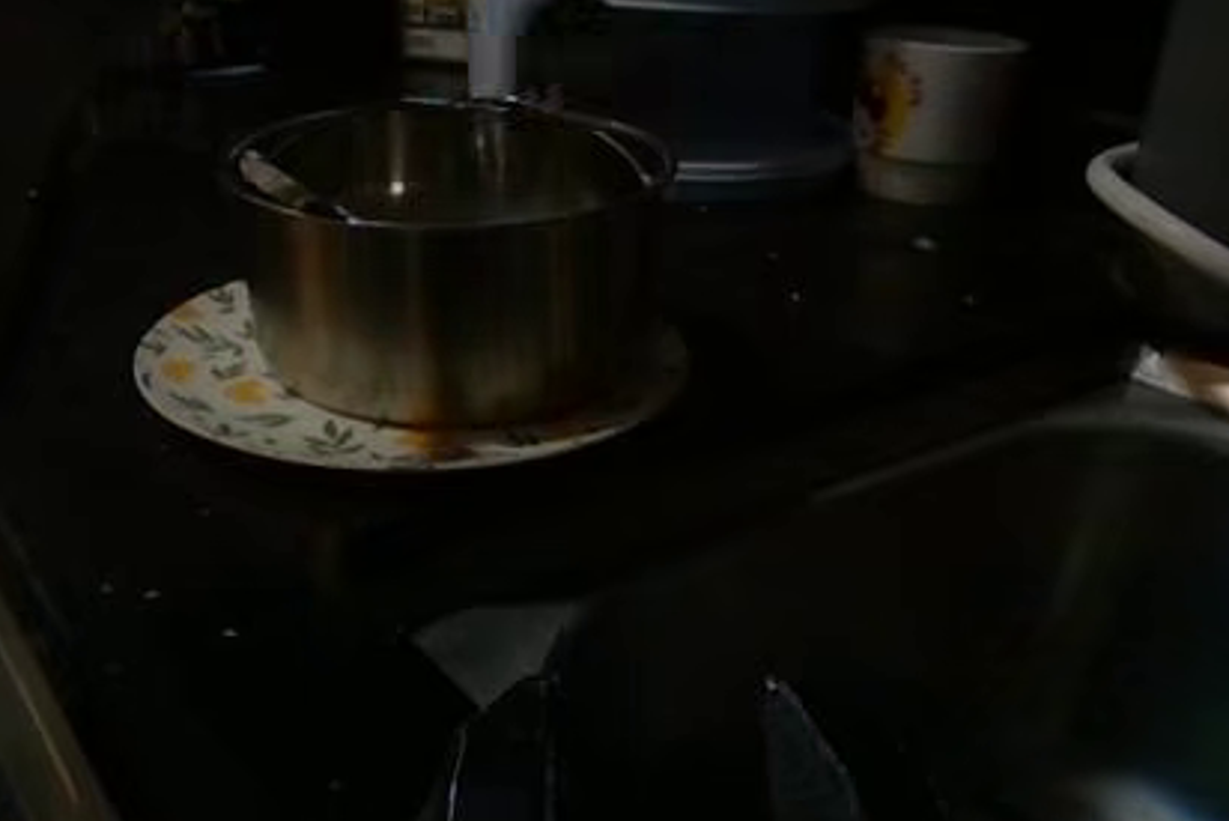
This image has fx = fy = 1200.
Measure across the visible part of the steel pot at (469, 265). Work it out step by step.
True span ≈ 13.3 cm
Opposite edges: (246, 265), (651, 265)
Apparent span = 651 - 246 = 405 px
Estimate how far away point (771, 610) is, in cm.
44.1
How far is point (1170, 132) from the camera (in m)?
0.500
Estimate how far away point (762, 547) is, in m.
0.427
